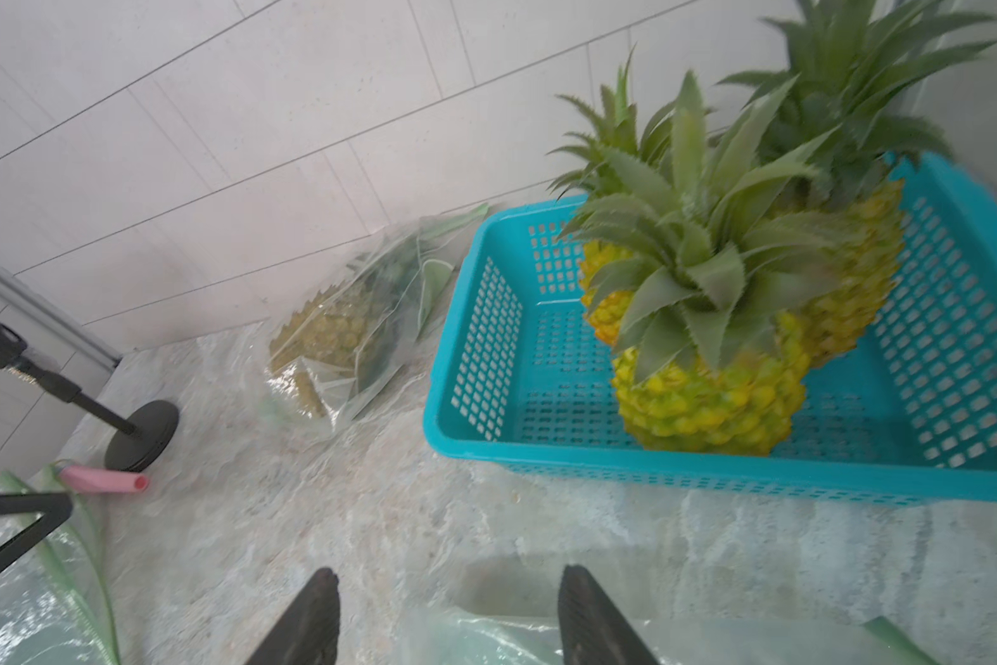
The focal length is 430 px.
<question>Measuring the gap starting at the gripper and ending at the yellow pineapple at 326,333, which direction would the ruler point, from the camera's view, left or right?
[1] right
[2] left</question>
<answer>2</answer>
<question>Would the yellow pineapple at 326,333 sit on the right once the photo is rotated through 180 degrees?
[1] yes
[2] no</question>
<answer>1</answer>
